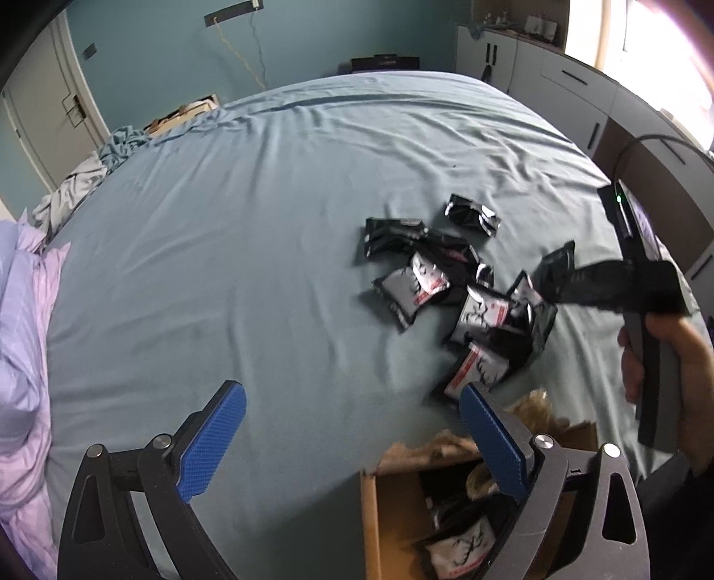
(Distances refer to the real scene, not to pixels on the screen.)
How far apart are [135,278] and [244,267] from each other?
0.200m

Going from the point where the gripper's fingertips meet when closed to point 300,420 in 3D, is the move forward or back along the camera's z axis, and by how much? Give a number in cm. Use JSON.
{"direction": "forward", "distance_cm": 9.0}

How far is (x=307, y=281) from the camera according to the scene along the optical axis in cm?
28.9

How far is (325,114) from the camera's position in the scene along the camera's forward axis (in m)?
0.509

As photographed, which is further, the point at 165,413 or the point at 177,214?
the point at 177,214

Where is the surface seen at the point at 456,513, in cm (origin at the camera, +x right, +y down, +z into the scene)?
(7.9, 16.0, 15.7)

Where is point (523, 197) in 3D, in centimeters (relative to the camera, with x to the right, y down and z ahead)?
(25.7, -16.4, 33.9)

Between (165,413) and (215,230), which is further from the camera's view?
(215,230)

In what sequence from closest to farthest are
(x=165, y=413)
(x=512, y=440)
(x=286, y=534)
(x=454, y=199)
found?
(x=512, y=440)
(x=286, y=534)
(x=165, y=413)
(x=454, y=199)

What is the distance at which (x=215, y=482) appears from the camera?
0.629 feet

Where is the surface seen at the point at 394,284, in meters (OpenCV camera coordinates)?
(0.038, -0.020, 0.262)

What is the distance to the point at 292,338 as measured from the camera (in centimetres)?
25.9

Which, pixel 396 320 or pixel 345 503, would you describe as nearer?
pixel 345 503

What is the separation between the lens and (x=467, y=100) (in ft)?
1.766

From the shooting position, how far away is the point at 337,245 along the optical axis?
1.021ft

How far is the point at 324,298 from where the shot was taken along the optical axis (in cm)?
27.8

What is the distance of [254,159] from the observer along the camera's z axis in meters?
0.431

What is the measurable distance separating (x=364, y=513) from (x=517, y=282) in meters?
0.254

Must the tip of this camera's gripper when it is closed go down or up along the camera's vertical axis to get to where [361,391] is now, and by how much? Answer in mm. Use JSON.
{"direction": "down", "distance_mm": 39}

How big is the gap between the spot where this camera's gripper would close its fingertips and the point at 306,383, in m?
0.119

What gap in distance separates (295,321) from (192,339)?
122 millimetres

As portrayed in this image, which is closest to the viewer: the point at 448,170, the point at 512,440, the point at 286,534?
the point at 512,440

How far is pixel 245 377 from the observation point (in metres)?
0.241

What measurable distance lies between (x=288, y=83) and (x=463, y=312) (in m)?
1.794

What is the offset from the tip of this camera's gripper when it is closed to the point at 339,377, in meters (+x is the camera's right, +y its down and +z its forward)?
(-0.012, 0.029, 0.108)

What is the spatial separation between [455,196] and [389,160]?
0.435 feet

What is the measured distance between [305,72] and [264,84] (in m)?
0.259
